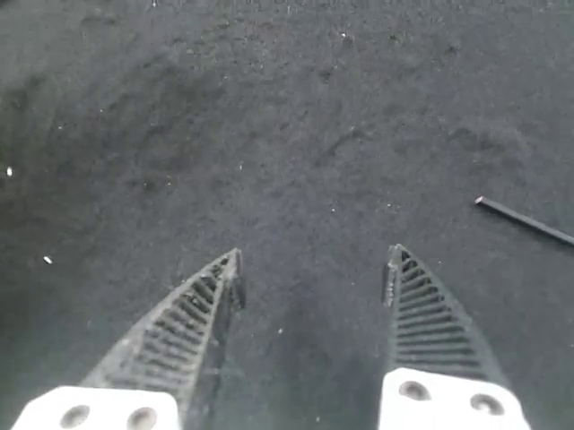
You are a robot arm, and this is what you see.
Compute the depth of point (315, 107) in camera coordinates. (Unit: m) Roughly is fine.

0.18 metres

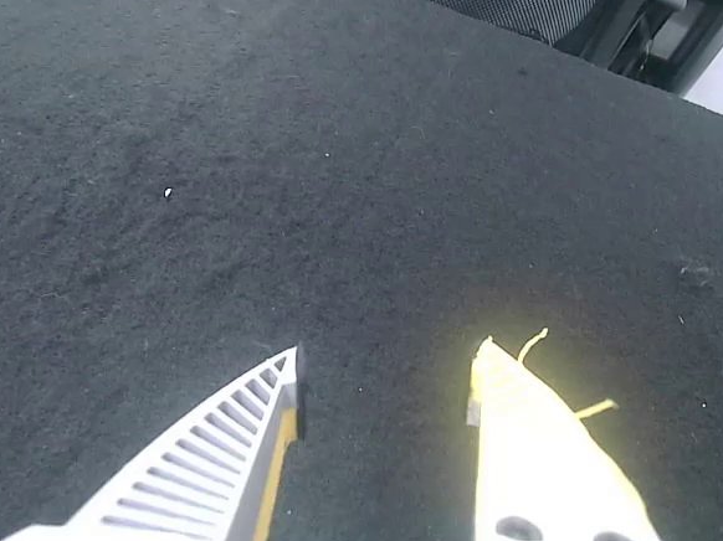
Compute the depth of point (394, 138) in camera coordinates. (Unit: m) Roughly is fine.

0.28 metres

